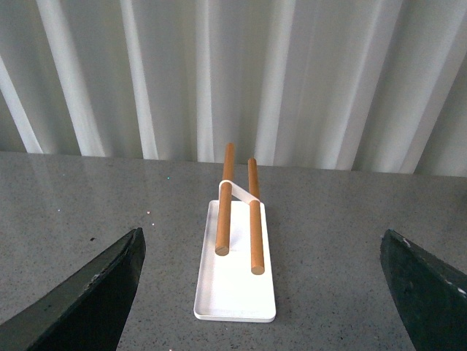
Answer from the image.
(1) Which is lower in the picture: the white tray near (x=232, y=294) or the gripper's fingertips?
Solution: The white tray near (x=232, y=294)
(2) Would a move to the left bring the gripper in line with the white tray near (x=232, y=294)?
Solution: Yes
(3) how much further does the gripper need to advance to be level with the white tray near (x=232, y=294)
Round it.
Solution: About 19 cm
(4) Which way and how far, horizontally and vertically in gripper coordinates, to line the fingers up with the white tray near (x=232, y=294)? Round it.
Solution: Left by 1 cm / down by 26 cm
